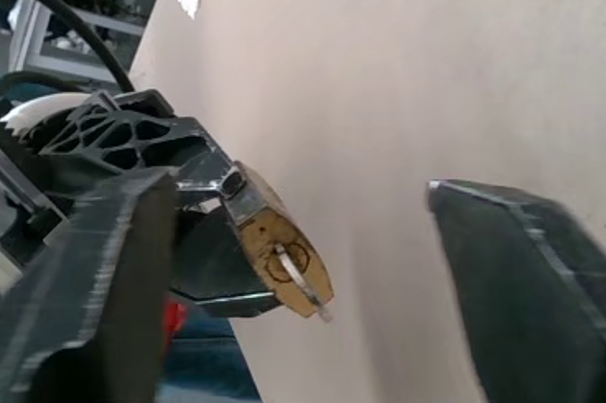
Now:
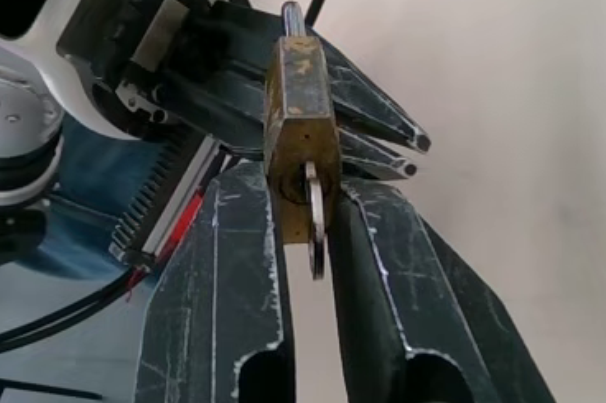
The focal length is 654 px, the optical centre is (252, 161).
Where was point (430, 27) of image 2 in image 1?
[341, 91]
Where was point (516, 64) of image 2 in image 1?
[418, 114]
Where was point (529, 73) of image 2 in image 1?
[431, 120]
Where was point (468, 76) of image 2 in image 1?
[383, 134]
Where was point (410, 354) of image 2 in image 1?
on the gripper
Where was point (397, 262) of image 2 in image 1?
on the gripper
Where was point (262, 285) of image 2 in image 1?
on the gripper
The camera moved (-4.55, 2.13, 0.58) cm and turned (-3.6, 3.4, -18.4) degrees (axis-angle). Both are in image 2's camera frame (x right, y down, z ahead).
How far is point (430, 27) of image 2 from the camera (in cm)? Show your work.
In image 1: (341, 91)
Lens distortion: small
Corrected for the turn = (341, 91) rotated by (3.6, -3.4, 18.4) degrees = (327, 76)
Shift in x = 327 - 430 = -103 px
Pixels from centre = 327 - 252 = 75 px
Depth = (focal length * move right - pixels from centre * move ahead) / shift = (654 * (-4.55) - 75 * 0.58) / (-103) = (-2975.7 - 43.5) / (-103) = -3019.2 / (-103) = 29.3 cm
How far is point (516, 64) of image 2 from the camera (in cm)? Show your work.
In image 1: (418, 114)
Lens distortion: small
Corrected for the turn = (418, 114) rotated by (3.6, -3.4, 18.4) degrees = (391, 122)
Shift in x = 391 - 516 = -125 px
Pixels from centre = 391 - 252 = 139 px
Depth = (focal length * move right - pixels from centre * move ahead) / shift = (654 * (-4.55) - 139 * 0.58) / (-125) = (-2975.7 - 80.62) / (-125) = -3056.32 / (-125) = 24.5 cm
